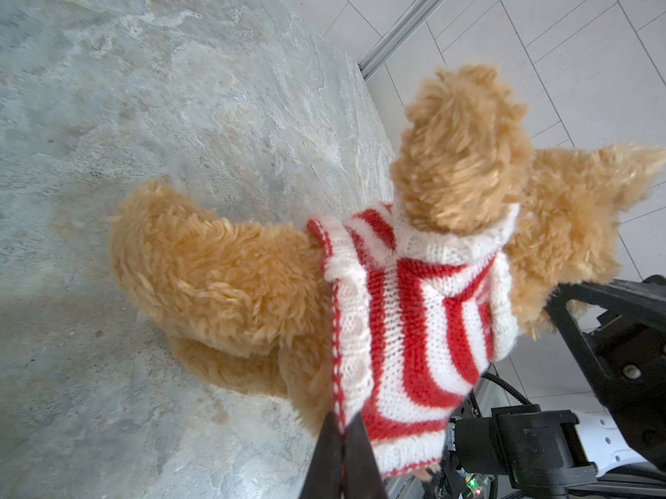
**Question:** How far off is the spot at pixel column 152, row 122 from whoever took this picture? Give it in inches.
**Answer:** Roughly 10.3 in

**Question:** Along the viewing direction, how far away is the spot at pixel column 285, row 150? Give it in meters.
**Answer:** Roughly 0.383 m

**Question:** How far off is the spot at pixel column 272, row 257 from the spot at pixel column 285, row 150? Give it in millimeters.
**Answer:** Roughly 303 mm

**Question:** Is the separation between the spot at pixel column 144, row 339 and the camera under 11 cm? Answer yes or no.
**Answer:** No

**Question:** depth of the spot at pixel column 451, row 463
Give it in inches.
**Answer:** Roughly 13.9 in

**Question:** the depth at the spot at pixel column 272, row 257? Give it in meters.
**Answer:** Roughly 0.110 m

